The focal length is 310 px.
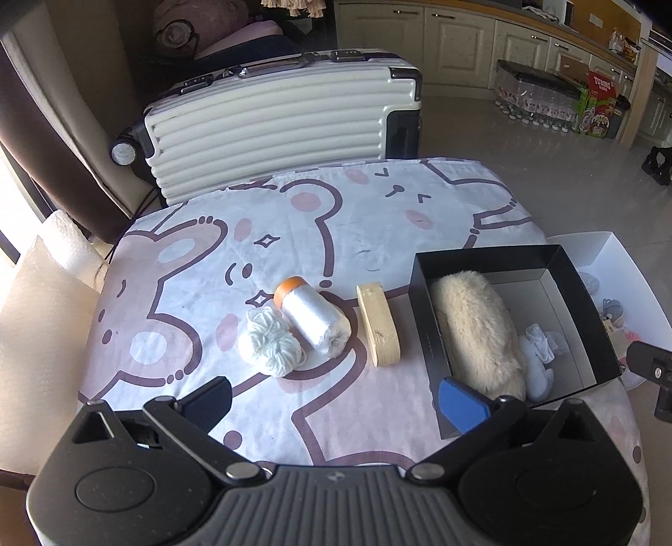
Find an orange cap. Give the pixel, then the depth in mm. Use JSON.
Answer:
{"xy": [288, 287], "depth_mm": 332}

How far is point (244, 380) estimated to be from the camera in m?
0.317

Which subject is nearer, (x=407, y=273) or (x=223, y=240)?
(x=407, y=273)

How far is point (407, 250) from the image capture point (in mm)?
401

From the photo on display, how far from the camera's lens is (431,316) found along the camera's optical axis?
272 mm

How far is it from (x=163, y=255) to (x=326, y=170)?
1.009 ft

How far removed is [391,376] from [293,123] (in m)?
0.409

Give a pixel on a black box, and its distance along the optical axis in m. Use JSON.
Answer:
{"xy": [565, 266], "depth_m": 0.298}

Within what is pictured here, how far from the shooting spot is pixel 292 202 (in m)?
0.472

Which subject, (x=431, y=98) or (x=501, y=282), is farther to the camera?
(x=431, y=98)

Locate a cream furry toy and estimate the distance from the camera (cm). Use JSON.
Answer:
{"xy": [477, 324], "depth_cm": 25.0}

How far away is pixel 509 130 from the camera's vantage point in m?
1.012

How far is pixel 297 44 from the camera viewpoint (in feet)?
1.682

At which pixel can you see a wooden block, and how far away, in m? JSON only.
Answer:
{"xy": [378, 330], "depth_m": 0.291}

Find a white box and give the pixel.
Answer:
(611, 248)

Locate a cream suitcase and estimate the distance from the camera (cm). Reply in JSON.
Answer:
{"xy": [277, 122], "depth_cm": 43.7}

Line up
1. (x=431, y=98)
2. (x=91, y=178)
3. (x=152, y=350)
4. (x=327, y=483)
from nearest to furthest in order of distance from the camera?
(x=327, y=483), (x=152, y=350), (x=91, y=178), (x=431, y=98)

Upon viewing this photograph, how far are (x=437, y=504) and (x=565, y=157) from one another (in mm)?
1405

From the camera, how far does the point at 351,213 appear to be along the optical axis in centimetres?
44.8

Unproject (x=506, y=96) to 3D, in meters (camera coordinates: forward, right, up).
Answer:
(1.022, 0.788, 0.936)

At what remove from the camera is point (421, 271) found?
29.1 centimetres

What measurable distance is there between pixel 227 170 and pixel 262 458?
1.497 feet

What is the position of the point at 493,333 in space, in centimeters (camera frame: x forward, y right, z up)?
(24.5, 13.9, -2.7)
